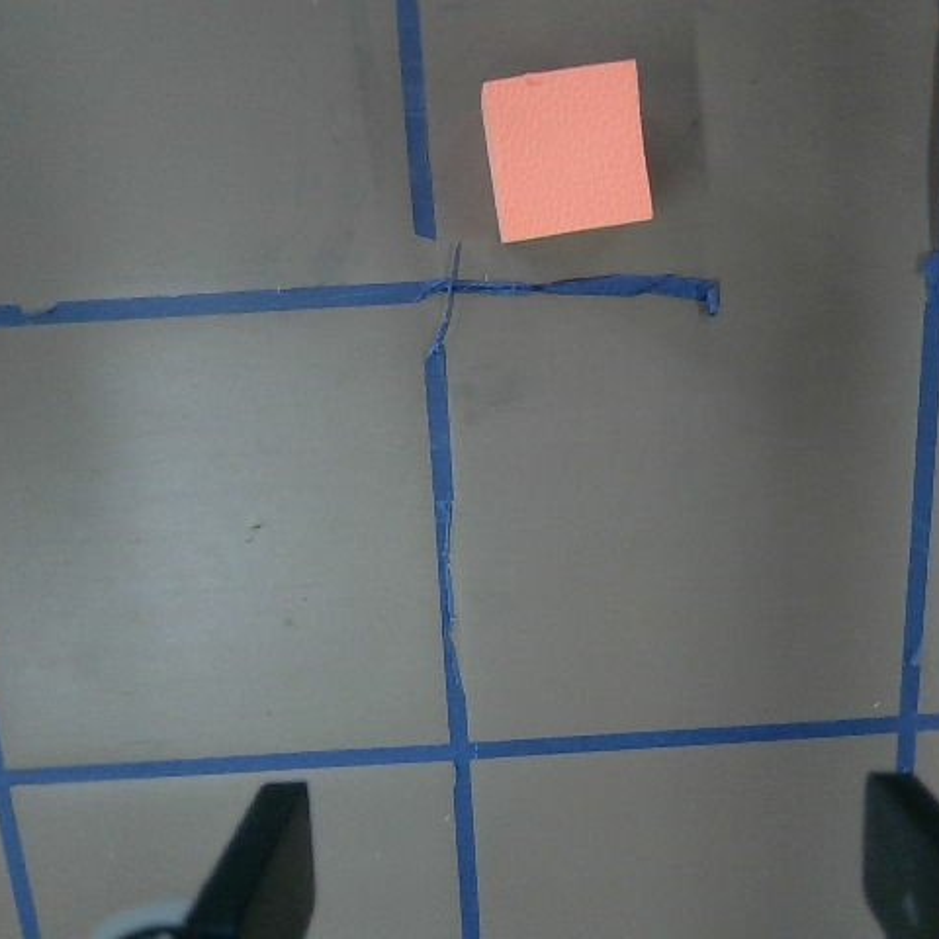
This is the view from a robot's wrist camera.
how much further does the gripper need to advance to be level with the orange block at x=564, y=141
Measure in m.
0.207

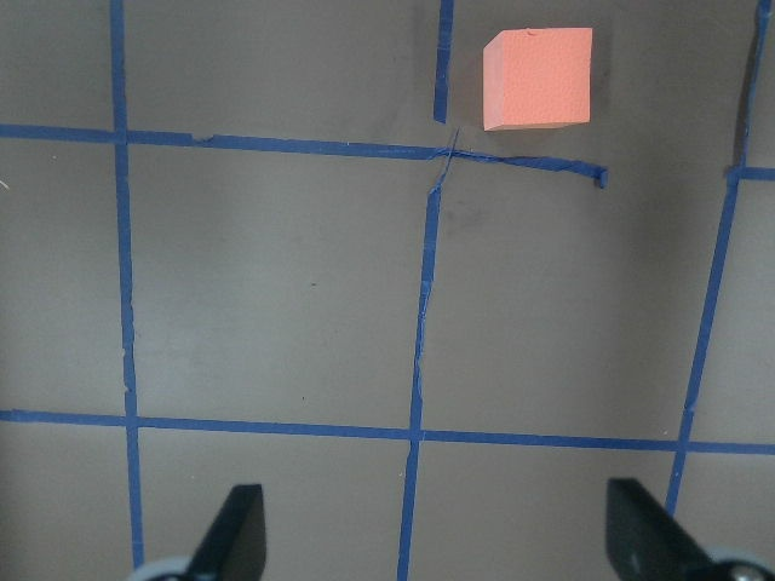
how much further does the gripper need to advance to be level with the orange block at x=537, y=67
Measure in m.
0.225

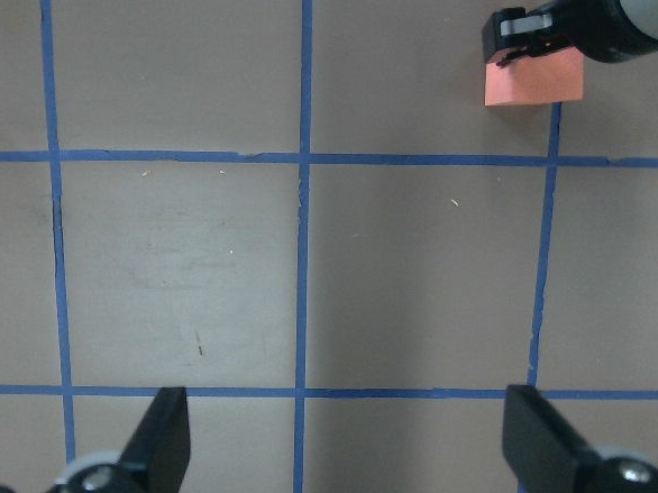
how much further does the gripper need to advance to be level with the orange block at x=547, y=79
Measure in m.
0.314

